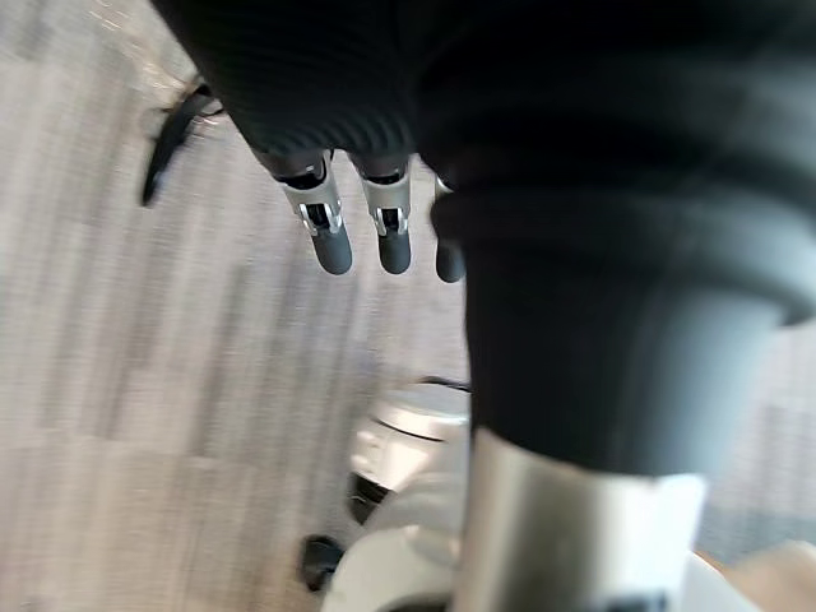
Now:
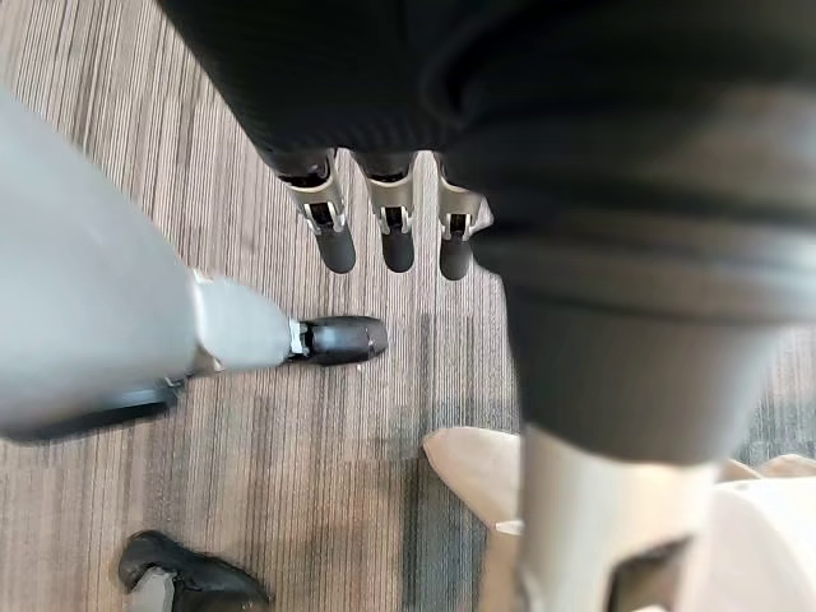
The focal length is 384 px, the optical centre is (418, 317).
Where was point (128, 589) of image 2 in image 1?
[306, 589]
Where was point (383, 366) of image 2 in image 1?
hidden
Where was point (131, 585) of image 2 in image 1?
[310, 587]
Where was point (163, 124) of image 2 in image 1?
hidden
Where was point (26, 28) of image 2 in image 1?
hidden
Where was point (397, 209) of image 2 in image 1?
on the gripper
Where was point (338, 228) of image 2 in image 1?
on the gripper
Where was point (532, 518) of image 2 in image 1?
on the gripper
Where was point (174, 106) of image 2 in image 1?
hidden
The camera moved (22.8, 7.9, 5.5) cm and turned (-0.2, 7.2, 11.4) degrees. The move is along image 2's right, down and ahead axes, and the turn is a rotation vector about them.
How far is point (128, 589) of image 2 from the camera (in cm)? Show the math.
Same point in image 1: (306, 589)
Lens distortion: small
With the camera's turn undone = (306, 589) rotated by (0.2, -7.2, -11.4) degrees = (311, 619)
Parallax in x = 311 − 128 = 183 px
Pixels from centre = 311 − 418 = -107 px
Depth = (focal length × move right − pixels from centre × move ahead) ÷ parallax = (384 × 22.8 − (-107) × 5.5) ÷ 183 = (8755.2 − (-588.5)) ÷ 183 = 9343.7 ÷ 183 = 51.1 cm
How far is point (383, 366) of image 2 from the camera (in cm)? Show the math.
Same point in image 1: hidden, so can't triangulate
Estimated depth ≈ 58.2 cm
